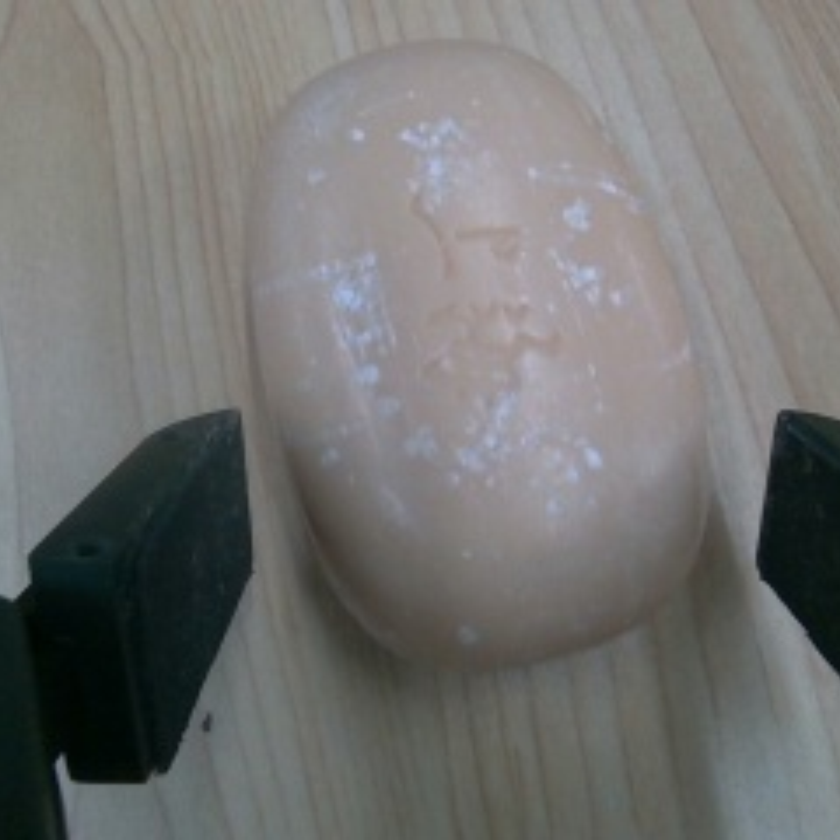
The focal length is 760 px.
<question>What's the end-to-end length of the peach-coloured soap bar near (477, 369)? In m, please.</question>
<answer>0.077 m</answer>
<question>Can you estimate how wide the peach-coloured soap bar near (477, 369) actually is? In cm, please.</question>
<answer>4.7 cm</answer>
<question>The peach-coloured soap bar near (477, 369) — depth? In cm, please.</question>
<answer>9.3 cm</answer>
